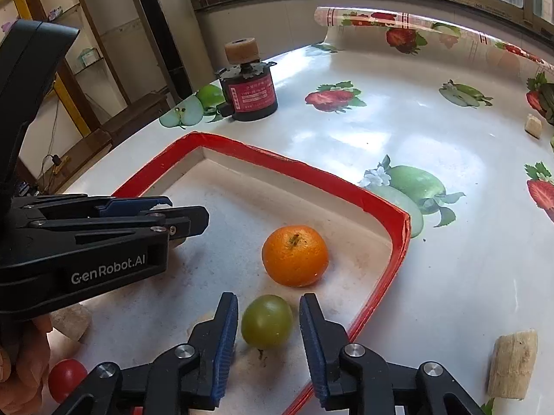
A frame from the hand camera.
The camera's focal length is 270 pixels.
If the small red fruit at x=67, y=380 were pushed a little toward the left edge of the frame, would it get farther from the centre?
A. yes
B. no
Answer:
A.
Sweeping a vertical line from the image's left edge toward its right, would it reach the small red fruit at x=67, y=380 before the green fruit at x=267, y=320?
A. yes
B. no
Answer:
A.
